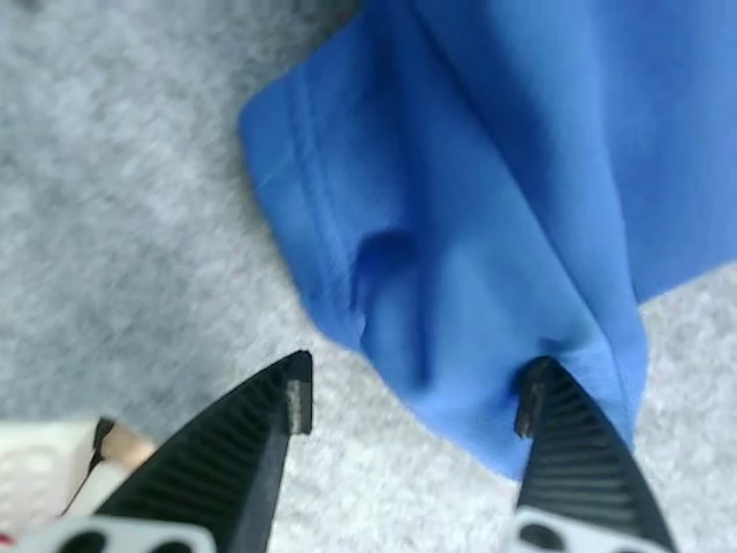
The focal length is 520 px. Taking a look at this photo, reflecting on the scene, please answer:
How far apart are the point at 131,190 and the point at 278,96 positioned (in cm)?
4.3

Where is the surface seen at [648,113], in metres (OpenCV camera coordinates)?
(0.060, -0.036, 0.115)

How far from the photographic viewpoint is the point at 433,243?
0.120 metres

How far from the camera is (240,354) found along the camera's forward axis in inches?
5.68

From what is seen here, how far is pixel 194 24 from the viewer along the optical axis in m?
0.110

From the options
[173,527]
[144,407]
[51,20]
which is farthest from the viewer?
[144,407]

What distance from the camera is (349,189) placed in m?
0.123

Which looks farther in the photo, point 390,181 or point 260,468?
point 390,181

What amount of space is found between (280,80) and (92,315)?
3.17 inches

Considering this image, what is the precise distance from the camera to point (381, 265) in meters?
0.129

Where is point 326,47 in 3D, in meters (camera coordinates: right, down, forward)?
(-0.011, -0.048, 0.110)

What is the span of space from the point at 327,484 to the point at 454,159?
11.1 centimetres

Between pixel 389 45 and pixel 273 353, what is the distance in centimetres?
8.4

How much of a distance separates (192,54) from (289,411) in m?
0.080

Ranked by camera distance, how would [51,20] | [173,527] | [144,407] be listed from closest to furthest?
[173,527] → [51,20] → [144,407]

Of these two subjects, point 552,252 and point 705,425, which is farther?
point 705,425

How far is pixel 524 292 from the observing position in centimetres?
11.9

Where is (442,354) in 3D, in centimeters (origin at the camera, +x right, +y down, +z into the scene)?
(1.6, 1.9, 12.5)

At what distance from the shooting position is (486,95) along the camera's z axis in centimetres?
10.7

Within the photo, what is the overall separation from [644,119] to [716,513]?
13.6cm

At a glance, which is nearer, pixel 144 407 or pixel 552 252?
pixel 552 252

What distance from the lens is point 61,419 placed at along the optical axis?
15.2 centimetres

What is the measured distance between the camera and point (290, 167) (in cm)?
12.1
